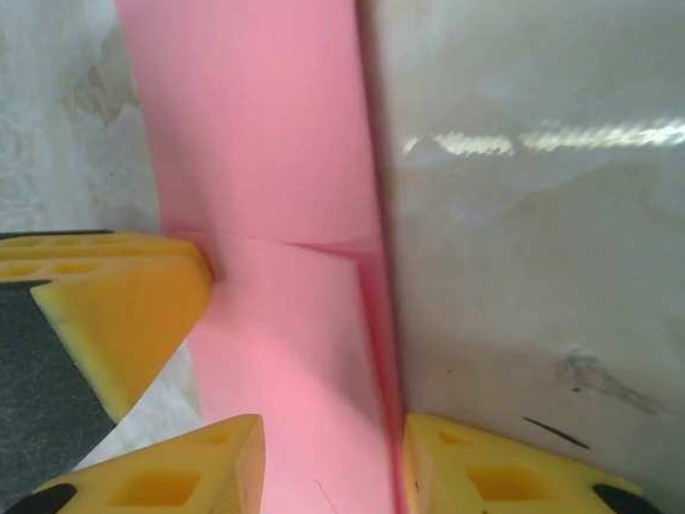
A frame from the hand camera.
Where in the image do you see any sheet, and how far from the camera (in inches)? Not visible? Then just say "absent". (x=263, y=152), 4.2 inches
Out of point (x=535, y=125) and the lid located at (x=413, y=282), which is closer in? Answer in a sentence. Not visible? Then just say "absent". absent
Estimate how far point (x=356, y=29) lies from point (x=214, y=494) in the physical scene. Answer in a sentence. The direct distance between point (x=214, y=494) and point (x=356, y=29) works out to 3.0 inches.
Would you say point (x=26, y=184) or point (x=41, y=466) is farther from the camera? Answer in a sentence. Of point (x=26, y=184) and point (x=41, y=466), the one farther from the camera is point (x=26, y=184).
